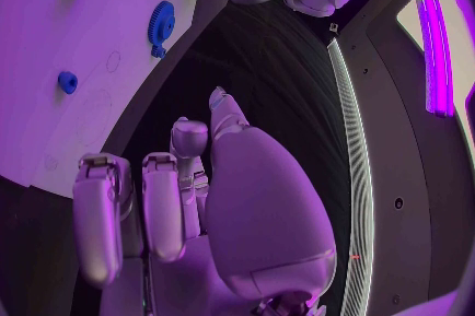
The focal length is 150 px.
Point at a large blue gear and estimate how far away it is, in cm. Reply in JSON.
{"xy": [162, 19], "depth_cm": 17.6}
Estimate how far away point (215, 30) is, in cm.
83.5
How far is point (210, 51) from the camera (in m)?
0.752
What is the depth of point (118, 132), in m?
0.231
